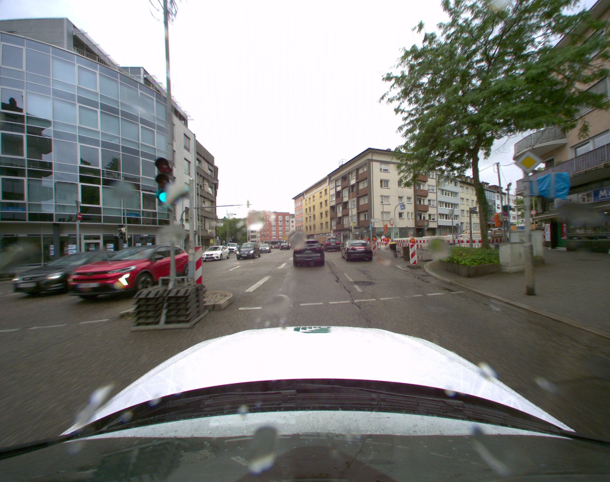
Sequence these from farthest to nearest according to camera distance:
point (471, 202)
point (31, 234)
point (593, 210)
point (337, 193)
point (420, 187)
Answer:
point (471, 202) > point (337, 193) > point (420, 187) > point (31, 234) > point (593, 210)

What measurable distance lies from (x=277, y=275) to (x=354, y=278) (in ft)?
11.0

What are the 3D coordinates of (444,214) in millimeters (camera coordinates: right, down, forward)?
(29451, -5484, 49644)

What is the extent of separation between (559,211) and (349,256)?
43.0 ft

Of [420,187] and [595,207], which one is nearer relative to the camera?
[595,207]

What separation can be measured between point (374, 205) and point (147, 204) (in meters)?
32.8

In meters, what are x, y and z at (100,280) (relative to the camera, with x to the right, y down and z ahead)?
(-5.89, 1.14, 6.45)

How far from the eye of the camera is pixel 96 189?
61.9 ft

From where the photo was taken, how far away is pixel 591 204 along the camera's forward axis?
12531 millimetres

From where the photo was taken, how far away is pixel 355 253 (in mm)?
14514

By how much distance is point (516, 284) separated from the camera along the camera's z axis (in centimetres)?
660

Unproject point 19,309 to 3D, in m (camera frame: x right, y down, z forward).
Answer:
(-7.88, 1.88, 6.21)

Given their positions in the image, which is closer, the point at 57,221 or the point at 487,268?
the point at 487,268

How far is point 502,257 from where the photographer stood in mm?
8286

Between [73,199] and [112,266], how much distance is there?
16656 millimetres

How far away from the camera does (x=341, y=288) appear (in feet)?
23.5

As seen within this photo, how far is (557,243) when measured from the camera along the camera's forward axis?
1565cm

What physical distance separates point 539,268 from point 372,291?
23.1ft

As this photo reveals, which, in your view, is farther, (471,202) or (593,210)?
(471,202)

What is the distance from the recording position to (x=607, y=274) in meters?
6.94

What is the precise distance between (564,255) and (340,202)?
130 feet

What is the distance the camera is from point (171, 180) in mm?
4212

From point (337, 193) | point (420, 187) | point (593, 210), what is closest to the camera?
point (593, 210)
